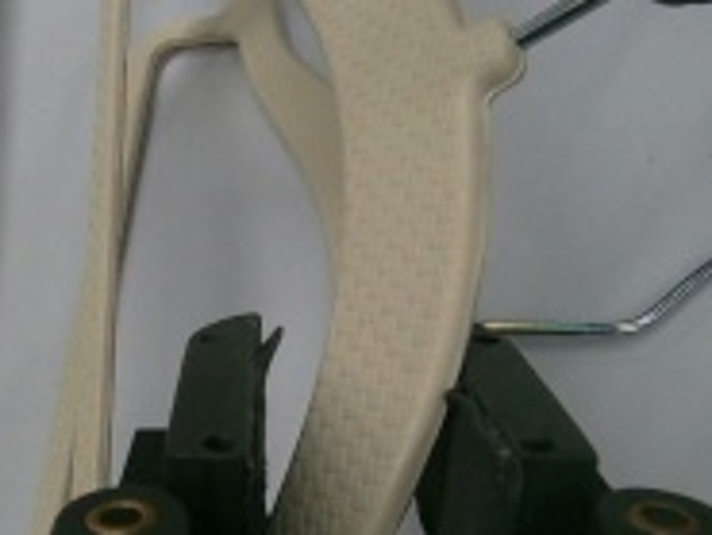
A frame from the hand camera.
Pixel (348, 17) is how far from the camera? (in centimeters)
9.6 cm
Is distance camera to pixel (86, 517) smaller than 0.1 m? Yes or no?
yes
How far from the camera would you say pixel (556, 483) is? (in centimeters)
7.4 cm
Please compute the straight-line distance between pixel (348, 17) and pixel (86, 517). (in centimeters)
6.1 cm
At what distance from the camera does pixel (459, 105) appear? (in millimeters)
88 mm
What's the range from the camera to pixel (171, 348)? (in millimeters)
157 mm
